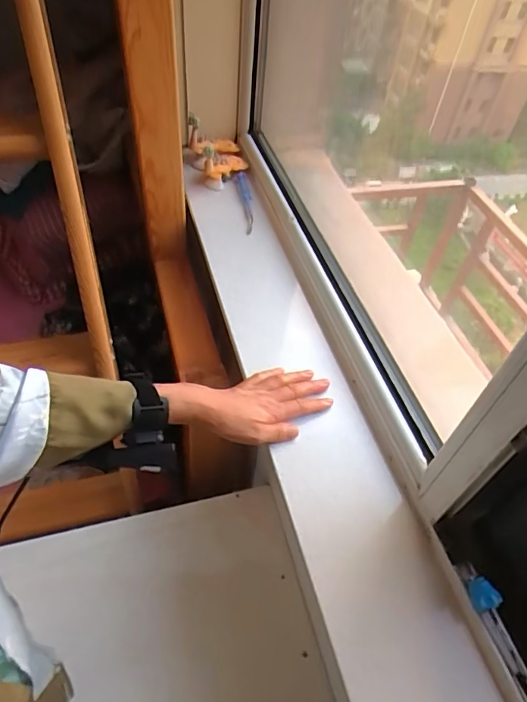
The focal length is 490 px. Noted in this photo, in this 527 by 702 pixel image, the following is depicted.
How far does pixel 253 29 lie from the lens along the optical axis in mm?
900

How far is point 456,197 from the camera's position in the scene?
4.484 ft

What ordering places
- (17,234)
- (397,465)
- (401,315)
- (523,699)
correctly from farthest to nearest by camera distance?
(17,234) → (401,315) → (397,465) → (523,699)

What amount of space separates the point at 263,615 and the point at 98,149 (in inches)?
47.20

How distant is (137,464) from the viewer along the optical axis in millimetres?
499

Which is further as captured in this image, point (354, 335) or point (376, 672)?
point (354, 335)

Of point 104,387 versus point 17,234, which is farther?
point 17,234

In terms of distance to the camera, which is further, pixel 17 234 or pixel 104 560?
pixel 17 234

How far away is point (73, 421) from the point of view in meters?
0.443

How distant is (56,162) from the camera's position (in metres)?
0.543

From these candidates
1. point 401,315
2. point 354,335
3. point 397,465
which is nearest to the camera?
point 397,465

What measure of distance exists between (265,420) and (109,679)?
0.365m

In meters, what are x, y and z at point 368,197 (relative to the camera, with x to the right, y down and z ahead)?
(0.294, -0.431, 1.368)

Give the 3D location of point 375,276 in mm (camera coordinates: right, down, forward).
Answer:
(181, -120, 787)

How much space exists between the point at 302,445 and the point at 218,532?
0.230 meters

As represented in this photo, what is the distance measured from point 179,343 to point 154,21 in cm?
43.7

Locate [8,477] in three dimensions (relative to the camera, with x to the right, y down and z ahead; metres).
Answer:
(-0.230, 0.114, 0.441)

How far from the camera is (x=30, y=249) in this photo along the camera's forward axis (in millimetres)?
1254

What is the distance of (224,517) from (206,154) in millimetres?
616

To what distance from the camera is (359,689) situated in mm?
424

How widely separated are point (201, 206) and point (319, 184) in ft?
0.730

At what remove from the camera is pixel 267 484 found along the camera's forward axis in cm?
75.1

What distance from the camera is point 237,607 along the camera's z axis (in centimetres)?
65.2
